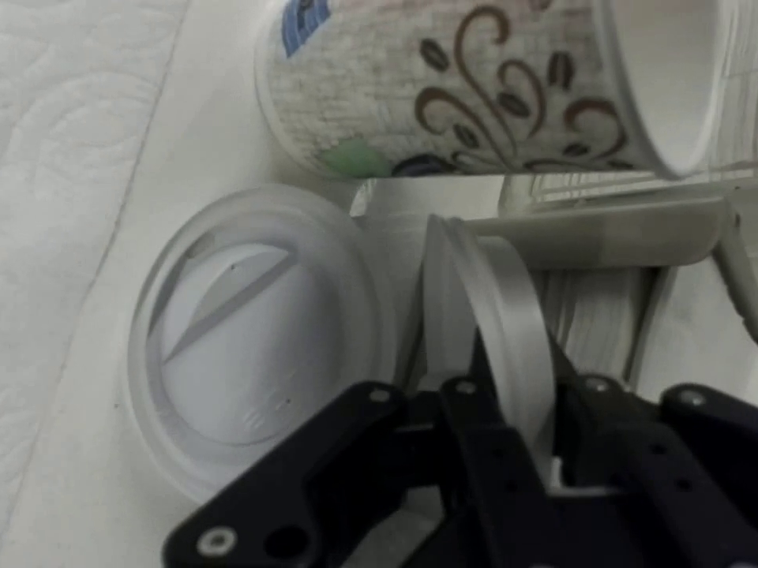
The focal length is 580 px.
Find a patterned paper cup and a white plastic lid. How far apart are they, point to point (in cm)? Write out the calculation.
Patterned paper cup: pixel (418, 87), depth ≈ 12.9 cm
White plastic lid: pixel (263, 326), depth ≈ 17.4 cm
Difference across the image ≈ 7.2 cm
Depth difference = 17.4 − 12.9 = 4.5 cm
Straight-line distance = √(difference across the image² + depth difference²) = √(7.2² + 4.5²) = 8.5 cm
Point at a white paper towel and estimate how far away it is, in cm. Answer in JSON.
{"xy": [31, 73], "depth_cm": 12.7}
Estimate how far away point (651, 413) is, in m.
0.119
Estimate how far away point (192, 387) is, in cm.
15.7
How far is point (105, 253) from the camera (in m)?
0.139
